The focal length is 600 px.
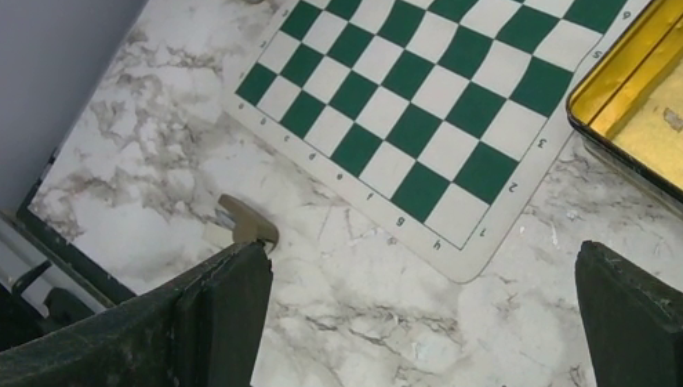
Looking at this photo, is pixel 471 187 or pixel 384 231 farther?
pixel 384 231

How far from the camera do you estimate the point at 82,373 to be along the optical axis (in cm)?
8.1

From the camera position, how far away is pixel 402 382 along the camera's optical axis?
1.343 ft

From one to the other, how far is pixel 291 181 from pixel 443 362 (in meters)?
0.207

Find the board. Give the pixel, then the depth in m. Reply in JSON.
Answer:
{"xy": [404, 79], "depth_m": 0.488}

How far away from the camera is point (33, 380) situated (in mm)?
74

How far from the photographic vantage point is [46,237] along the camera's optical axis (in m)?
0.696

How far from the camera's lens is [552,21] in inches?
16.78

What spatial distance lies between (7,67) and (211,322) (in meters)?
0.718

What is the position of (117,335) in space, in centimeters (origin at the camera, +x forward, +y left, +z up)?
(9.4, 3.2, -2.1)

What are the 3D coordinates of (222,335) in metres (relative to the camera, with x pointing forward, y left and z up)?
(0.125, 0.023, -0.028)

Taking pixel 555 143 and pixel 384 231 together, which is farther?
pixel 384 231

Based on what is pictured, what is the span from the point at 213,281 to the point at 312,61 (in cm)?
45.6

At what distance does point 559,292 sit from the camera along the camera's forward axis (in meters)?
0.366

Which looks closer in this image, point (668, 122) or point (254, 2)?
point (668, 122)

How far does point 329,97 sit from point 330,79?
1.8 centimetres

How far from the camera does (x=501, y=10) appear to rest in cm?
45.5

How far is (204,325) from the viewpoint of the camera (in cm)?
11.6
